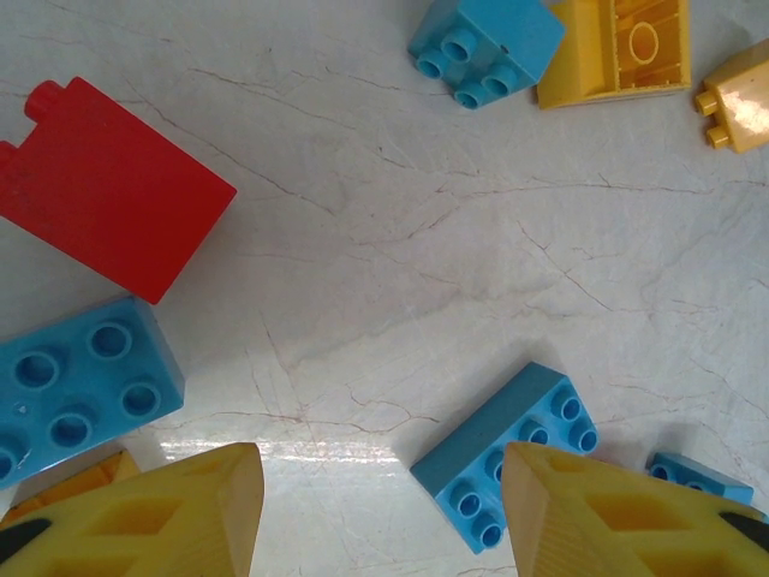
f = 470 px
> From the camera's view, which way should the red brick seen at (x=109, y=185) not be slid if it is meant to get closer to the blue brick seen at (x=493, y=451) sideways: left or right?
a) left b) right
a) left
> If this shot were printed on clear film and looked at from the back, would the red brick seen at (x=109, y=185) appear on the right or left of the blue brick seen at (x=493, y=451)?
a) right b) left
a) right
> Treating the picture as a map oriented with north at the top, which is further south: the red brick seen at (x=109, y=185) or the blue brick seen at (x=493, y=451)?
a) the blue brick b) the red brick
a) the blue brick
